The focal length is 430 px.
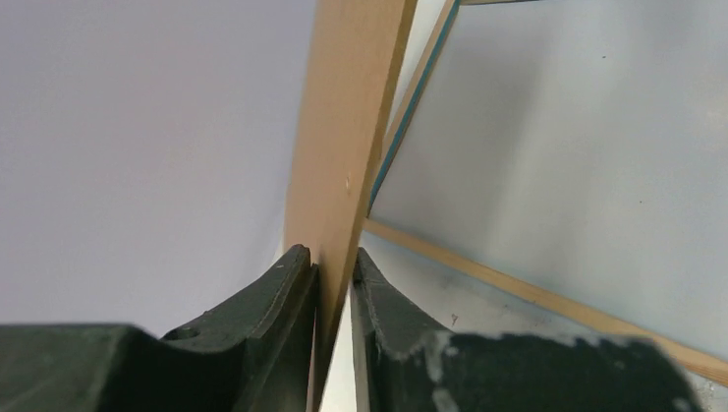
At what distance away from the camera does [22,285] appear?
0.423 m

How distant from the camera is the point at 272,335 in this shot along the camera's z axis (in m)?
0.079

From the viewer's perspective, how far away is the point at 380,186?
1.772 ft

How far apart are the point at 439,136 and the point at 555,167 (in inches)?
5.56

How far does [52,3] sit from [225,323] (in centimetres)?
47.9

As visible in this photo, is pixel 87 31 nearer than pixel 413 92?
Yes

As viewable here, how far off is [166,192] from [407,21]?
19.54 inches

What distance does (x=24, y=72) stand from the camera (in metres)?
0.393

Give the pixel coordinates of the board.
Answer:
(347, 112)

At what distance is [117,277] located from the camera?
0.491 metres

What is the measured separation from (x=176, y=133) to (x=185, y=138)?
1.3cm

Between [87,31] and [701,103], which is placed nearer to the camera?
[701,103]

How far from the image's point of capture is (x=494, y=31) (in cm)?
50.6

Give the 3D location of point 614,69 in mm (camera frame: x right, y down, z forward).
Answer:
(236, -129, 407)

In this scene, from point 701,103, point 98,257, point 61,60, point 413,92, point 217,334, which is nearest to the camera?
point 217,334

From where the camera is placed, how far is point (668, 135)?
1.186 feet

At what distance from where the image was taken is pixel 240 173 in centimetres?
58.6

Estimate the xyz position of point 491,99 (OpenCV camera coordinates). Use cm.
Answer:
(14.2, -11.8, 47.9)
